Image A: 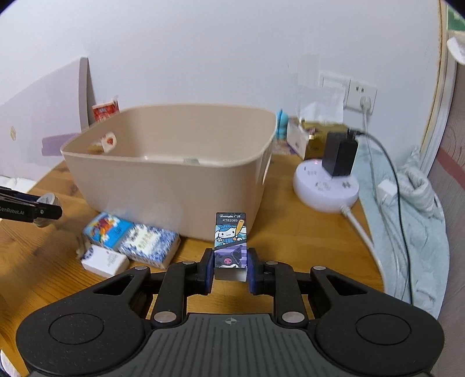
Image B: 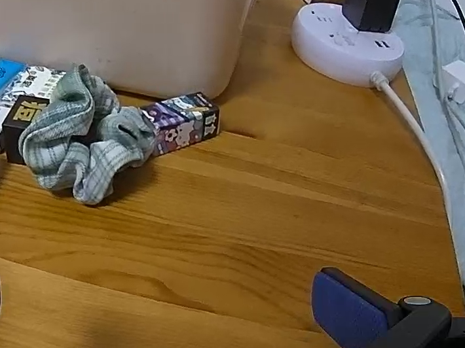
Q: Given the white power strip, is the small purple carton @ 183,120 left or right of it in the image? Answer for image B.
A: left
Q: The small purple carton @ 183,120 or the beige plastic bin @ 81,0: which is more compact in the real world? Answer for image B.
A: the small purple carton
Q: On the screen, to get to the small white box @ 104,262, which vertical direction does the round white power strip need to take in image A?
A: down
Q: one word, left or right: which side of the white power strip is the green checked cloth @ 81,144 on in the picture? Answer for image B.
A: left
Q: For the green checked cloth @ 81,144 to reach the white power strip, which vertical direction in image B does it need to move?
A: up
